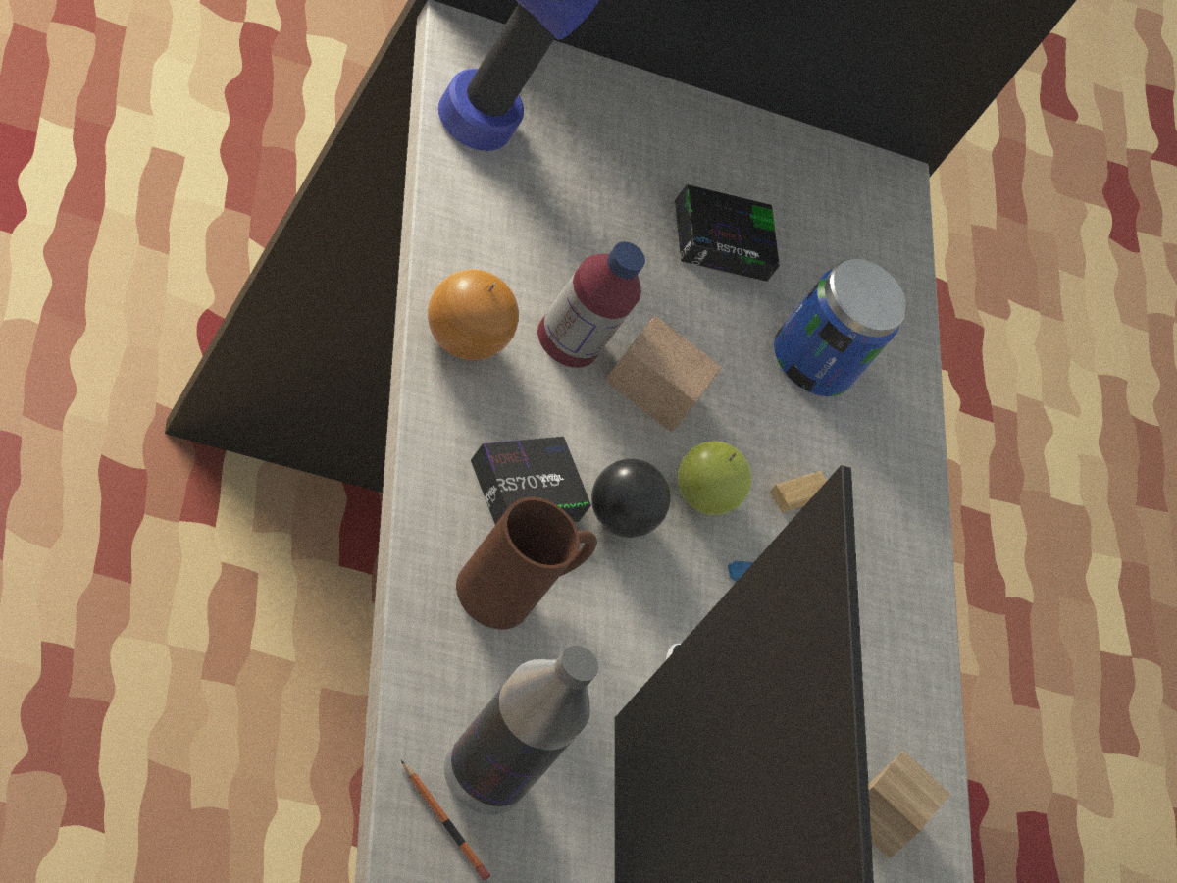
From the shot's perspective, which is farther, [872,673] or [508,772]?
[872,673]

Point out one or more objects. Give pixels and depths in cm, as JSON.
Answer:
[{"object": "pencil", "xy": [447, 823], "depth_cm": 235.1}, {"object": "bottle", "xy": [521, 731], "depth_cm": 228.7}]

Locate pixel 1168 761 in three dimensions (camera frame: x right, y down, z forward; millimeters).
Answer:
(719, 397, 3782)

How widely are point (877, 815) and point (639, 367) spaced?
0.443 metres

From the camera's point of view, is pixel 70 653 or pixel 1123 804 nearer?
pixel 70 653

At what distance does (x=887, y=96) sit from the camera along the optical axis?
9.661ft

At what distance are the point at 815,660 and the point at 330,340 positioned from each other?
1.316 m

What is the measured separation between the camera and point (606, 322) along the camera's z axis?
2.621 metres

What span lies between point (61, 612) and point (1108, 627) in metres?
1.376

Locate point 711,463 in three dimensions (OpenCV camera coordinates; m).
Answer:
(0.105, 0.019, 2.604)

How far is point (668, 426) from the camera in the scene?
267.7 cm

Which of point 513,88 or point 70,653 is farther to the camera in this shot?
point 70,653

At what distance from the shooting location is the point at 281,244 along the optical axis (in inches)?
123.64

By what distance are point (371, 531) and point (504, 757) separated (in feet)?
3.815

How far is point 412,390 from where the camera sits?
8.469 feet

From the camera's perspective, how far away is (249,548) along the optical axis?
11.060 feet

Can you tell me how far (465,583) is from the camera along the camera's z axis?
8.106 ft

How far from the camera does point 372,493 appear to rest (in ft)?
11.436
